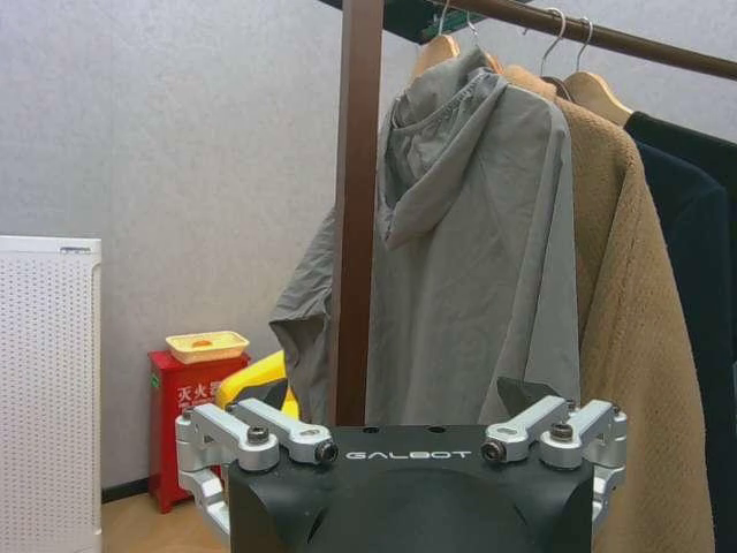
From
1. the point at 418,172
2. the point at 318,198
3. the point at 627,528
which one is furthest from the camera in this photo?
the point at 318,198

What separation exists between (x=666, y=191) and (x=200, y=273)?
1.783 metres

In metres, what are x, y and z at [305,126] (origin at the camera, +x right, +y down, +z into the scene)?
(-0.307, -0.739, 2.130)

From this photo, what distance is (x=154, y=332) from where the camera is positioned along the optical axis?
182.0 centimetres

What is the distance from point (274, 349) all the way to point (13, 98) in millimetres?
1338

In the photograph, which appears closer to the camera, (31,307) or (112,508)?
(31,307)

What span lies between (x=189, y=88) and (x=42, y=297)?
3.288ft

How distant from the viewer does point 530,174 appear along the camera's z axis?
0.364 meters

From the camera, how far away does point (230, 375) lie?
1.821 meters

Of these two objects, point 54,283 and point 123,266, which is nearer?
point 54,283

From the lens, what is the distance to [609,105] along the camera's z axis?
0.550 m

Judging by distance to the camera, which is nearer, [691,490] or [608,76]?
[691,490]

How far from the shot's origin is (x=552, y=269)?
334 millimetres

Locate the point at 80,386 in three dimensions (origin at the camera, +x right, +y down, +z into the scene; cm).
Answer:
(-85.9, 30.6, 132.8)

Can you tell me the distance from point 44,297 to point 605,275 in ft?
4.628

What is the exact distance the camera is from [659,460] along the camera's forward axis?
34.8 centimetres

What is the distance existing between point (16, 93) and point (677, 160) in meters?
1.855

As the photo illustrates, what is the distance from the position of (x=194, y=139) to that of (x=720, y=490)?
1916mm

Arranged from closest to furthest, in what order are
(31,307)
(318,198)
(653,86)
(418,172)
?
1. (418,172)
2. (31,307)
3. (653,86)
4. (318,198)

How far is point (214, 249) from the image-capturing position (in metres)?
1.933

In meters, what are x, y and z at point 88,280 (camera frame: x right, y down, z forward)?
(-0.819, -0.007, 1.303)

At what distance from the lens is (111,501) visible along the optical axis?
1.770m

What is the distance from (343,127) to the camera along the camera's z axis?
492 mm
